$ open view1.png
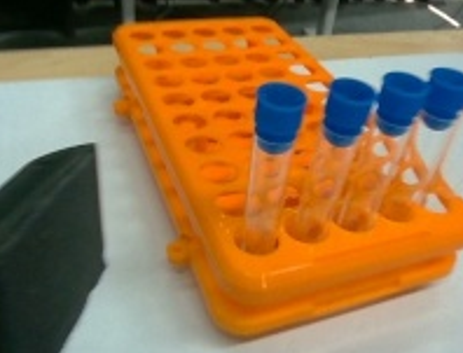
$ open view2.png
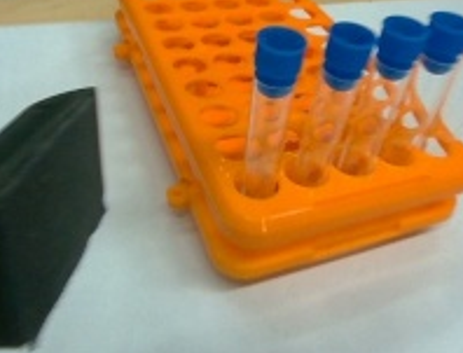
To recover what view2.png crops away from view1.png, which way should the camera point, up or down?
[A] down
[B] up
B
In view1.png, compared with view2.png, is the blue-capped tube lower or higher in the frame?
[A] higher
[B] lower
B
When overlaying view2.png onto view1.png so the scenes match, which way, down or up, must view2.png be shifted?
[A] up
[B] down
B
